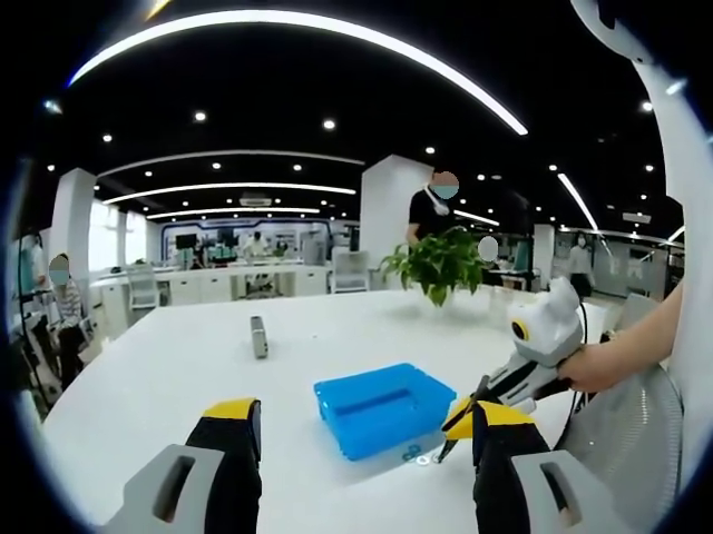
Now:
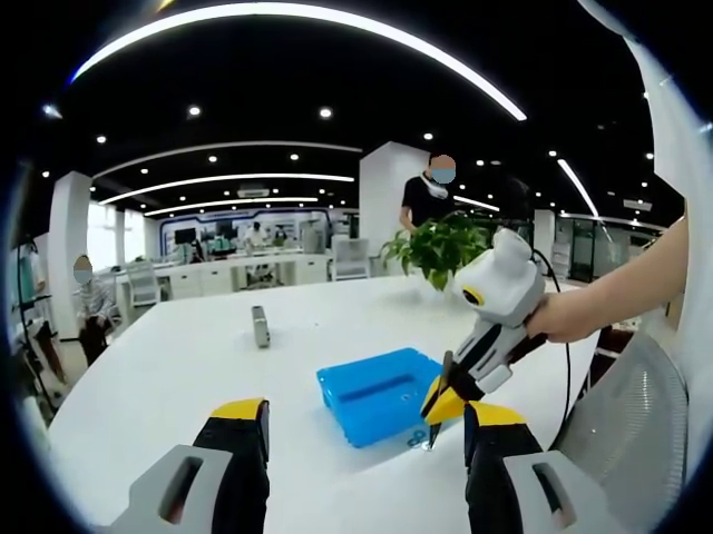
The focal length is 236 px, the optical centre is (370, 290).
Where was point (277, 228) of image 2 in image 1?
[278, 238]
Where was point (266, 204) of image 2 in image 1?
[268, 213]
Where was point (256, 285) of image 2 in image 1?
[256, 294]
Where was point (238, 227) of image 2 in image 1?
[239, 235]
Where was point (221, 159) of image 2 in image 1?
[224, 166]
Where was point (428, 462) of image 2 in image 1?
[423, 476]
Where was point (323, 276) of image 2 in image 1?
[323, 288]
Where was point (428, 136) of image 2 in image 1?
[430, 150]
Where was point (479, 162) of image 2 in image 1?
[480, 177]
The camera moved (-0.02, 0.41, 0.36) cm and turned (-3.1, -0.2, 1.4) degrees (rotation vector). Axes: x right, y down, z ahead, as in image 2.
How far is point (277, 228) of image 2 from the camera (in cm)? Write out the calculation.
In image 1: (278, 238)
Lens distortion: too large to triangulate
Depth by eye ~ 490.7 cm
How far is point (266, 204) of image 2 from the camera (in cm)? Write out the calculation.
In image 1: (268, 213)
Lens distortion: too large to triangulate
Depth by eye ~ 491.9 cm
